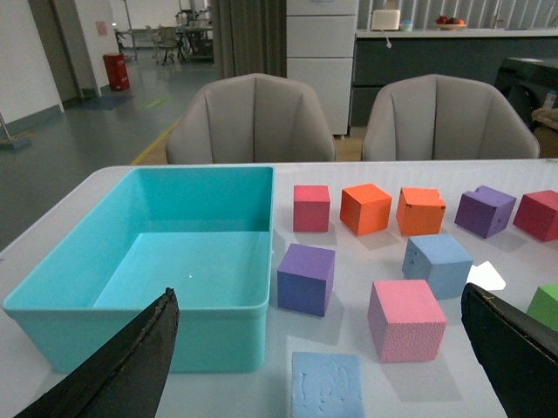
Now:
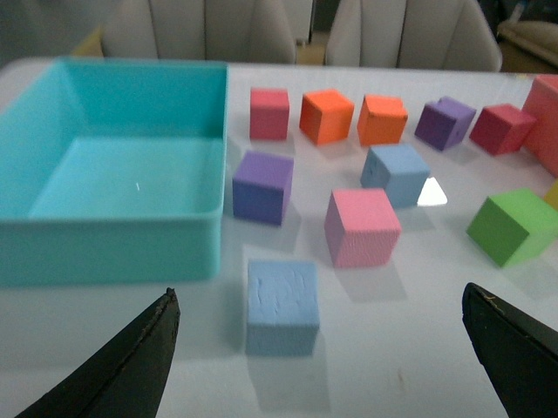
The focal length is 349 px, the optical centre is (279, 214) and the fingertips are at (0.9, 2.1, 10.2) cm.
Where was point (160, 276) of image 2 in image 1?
[207, 366]
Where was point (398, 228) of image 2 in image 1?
[444, 321]
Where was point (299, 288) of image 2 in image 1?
[343, 383]
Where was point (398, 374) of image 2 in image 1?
out of view
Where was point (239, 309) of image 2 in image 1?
[283, 404]
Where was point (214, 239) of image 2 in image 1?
[260, 331]
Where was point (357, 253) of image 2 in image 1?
[402, 347]
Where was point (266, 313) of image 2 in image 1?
[310, 410]
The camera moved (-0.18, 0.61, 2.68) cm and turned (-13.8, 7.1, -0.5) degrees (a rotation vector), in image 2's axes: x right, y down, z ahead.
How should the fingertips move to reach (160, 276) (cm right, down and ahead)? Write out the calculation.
Same point in image 1: (207, 366)
Lens distortion: small
Corrected for the turn = (207, 366) rotated by (13.8, -7.1, 0.5) degrees = (166, 276)
Disparity in x = 166 - 160 = 6 px, too small to triangulate
Estimated depth ~ 33.6 cm
Right of the camera = (x - centre x) * depth / focal length = (160 - 279) * 33.6 / 349 = -11.5 cm
Down from the camera = (y - centre y) * depth / focal length = (276 - 214) * 33.6 / 349 = 6.0 cm
Offset = (right, down, depth) - fingertips = (-11.5, 6.0, 33.6) - (0.9, 2.1, 10.2) = (-12.4, 3.9, 23.4) cm
Is that point where the fingertips would close? no
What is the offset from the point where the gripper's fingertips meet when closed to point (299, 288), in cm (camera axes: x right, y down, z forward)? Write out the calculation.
Same point in image 1: (343, 383)
Lens distortion: small
Corrected for the turn = (343, 383) rotated by (13.8, -7.1, 0.5) degrees = (295, 287)
Disparity in x = 295 - 299 = -4 px, too small to triangulate
Estimated depth ~ 28.2 cm
Right of the camera = (x - centre x) * depth / focal length = (299 - 279) * 28.2 / 349 = 1.6 cm
Down from the camera = (y - centre y) * depth / focal length = (288 - 214) * 28.2 / 349 = 6.0 cm
Offset = (right, down, depth) - fingertips = (1.6, 6.0, 28.2) - (0.9, 2.1, 10.2) = (0.7, 3.9, 18.0) cm
Is that point where the fingertips would close? no
